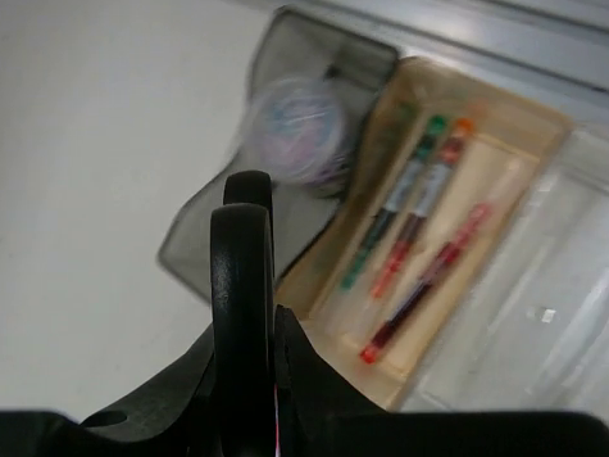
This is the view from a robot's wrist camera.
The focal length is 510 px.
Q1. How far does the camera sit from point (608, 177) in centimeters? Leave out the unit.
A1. 27

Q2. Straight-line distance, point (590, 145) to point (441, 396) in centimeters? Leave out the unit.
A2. 15

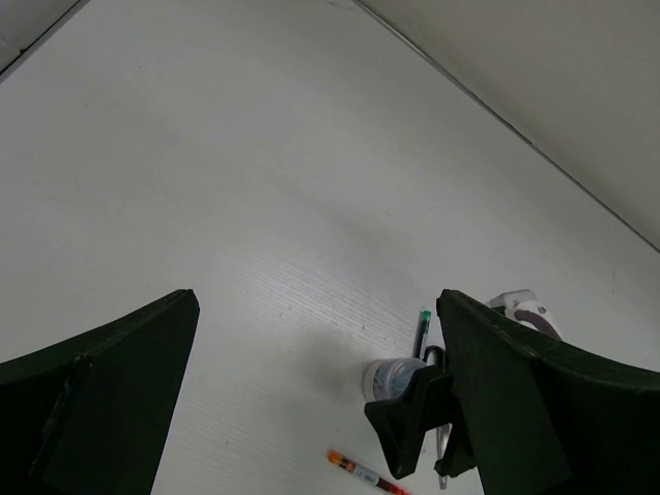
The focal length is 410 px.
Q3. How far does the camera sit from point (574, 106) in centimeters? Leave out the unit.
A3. 62

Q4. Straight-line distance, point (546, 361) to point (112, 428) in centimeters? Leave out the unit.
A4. 10

